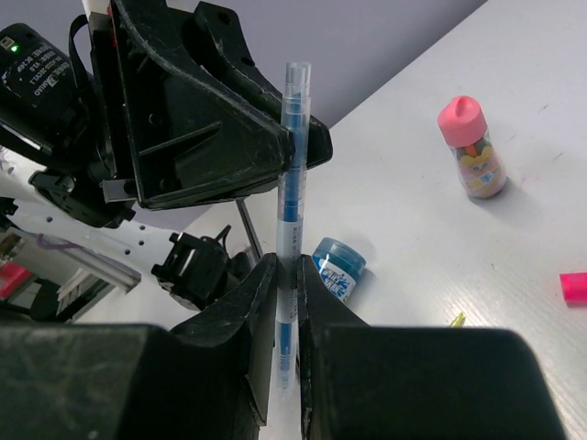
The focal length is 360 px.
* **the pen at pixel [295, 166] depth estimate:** 12.4 cm.
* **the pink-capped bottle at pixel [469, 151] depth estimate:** 37.3 cm.
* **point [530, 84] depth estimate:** 48.8 cm.
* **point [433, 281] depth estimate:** 40.0 cm.
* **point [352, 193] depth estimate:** 56.2 cm.
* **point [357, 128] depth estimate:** 65.8 cm.
